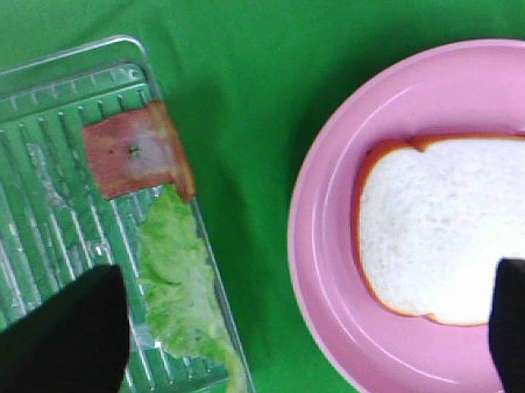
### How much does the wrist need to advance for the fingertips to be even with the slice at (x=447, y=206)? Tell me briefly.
Around 0.168 metres to go.

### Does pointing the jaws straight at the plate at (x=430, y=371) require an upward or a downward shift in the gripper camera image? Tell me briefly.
Looks like down.

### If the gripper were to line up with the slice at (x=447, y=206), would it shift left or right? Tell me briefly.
Right, no doubt.

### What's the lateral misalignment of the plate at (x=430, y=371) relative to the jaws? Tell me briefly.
0.070 metres right, approximately.

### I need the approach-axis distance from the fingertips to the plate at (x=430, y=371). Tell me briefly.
Close to 0.154 metres.

